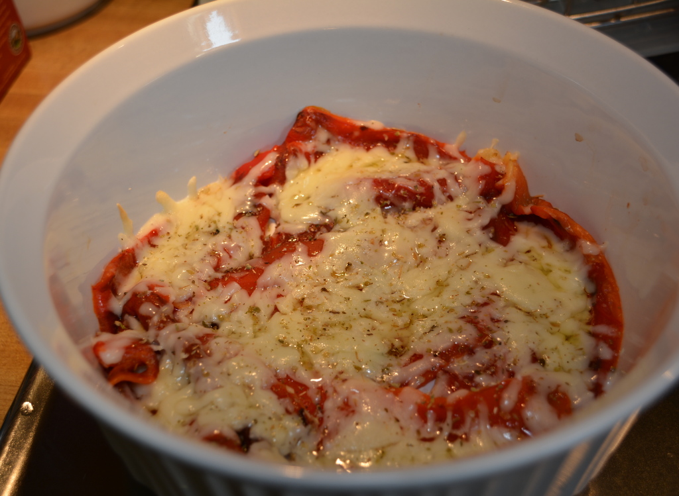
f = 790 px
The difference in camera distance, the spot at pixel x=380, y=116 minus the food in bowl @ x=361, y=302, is 59 millimetres.
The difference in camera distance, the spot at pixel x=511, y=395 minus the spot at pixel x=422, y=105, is -85 millimetres.
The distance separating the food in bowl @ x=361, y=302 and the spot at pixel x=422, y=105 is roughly 96 millimetres.
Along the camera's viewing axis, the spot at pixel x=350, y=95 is 319 millimetres out.
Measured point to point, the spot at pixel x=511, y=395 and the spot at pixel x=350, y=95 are 144 millimetres apart.
